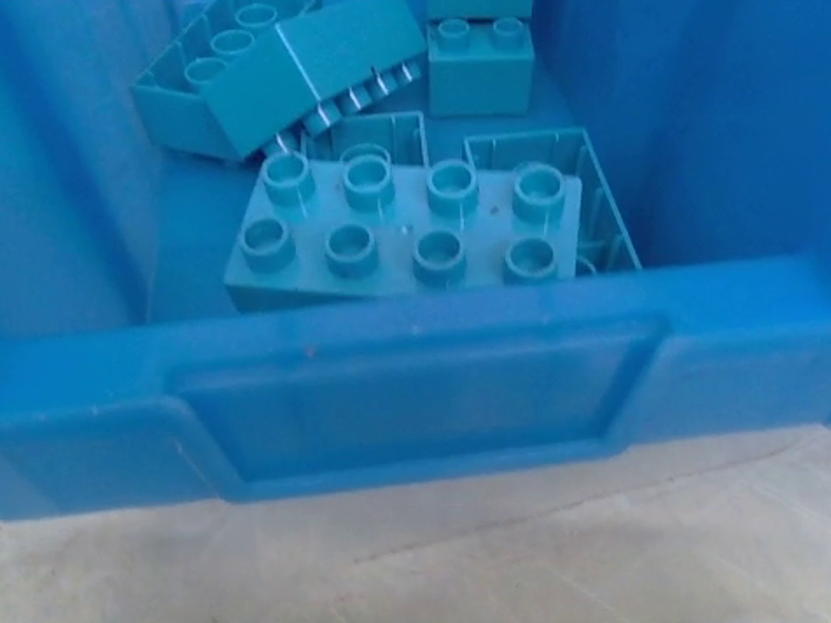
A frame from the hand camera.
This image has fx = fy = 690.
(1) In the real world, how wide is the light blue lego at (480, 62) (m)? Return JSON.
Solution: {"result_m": 0.030}
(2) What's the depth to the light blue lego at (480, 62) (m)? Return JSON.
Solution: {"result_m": 0.200}
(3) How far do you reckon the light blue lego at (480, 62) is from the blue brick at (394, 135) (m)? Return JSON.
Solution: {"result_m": 0.046}
